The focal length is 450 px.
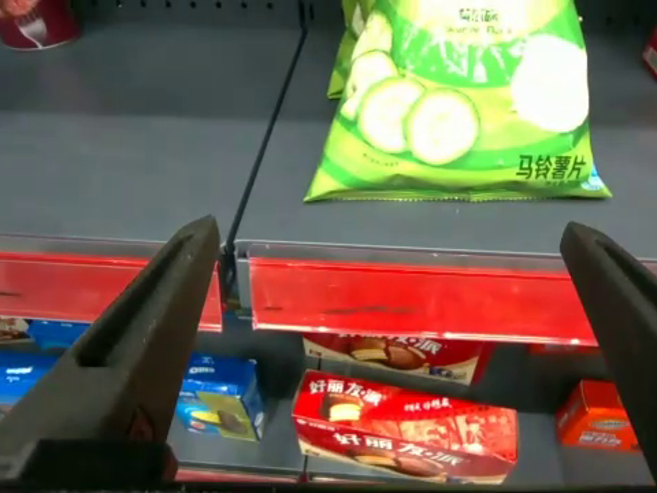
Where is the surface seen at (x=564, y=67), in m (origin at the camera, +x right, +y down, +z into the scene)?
(0.113, -0.086, 0.205)

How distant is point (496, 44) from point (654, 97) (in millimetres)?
193

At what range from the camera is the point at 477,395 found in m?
0.568

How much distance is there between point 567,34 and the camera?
0.666ft

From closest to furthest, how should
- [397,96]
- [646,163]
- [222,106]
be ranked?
[397,96]
[646,163]
[222,106]

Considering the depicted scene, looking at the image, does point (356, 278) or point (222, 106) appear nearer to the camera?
point (356, 278)

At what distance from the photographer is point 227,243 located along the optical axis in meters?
0.238

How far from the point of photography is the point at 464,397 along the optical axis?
1.874ft

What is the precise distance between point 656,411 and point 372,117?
174 mm

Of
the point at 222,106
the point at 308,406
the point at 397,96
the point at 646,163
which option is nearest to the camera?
the point at 397,96

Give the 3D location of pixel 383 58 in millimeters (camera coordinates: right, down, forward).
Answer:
(27, -92, 215)

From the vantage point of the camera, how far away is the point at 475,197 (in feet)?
0.789

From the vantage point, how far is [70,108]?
0.330 meters

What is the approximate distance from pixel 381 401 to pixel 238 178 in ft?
0.992

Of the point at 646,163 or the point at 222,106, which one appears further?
the point at 222,106

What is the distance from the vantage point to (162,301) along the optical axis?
0.091 m

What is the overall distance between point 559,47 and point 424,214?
0.337 feet

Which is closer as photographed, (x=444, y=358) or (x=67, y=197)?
(x=67, y=197)

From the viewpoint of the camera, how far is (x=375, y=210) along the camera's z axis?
24.2 cm

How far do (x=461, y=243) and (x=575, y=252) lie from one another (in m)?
0.115

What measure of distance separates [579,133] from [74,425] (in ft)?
0.759

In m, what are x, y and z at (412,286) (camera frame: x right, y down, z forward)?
(0.042, 0.020, 0.221)

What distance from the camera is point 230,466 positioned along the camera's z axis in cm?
53.2
